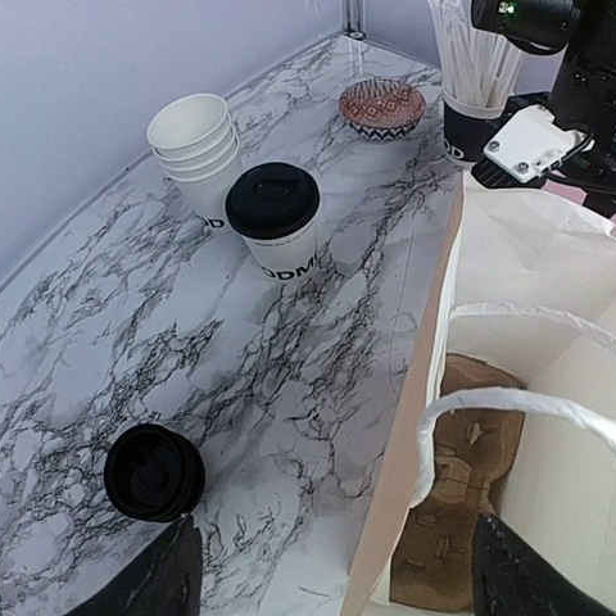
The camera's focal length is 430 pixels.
Prompt: Tell me the sideways offset of the paper bag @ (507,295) relative to the end effector. In cm, please. A rough figure will do.
Response: 11 centimeters right

